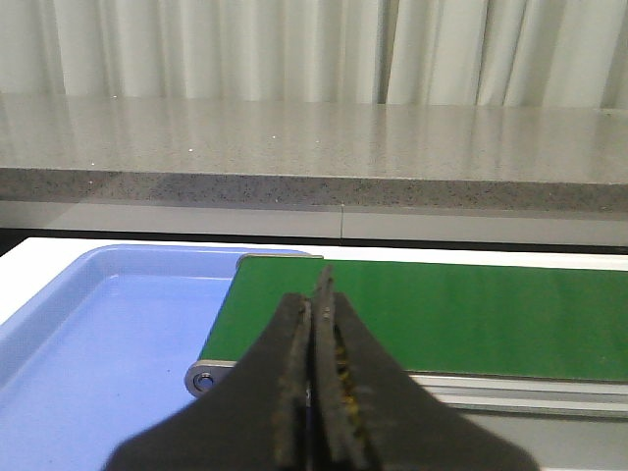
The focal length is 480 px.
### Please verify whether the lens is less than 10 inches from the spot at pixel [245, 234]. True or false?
false

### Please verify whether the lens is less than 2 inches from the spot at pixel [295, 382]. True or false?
false

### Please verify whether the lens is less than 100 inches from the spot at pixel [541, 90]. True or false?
true

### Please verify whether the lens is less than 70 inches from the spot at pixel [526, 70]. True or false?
true

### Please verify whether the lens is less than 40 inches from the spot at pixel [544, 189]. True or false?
true

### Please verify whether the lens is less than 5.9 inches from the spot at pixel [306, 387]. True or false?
true

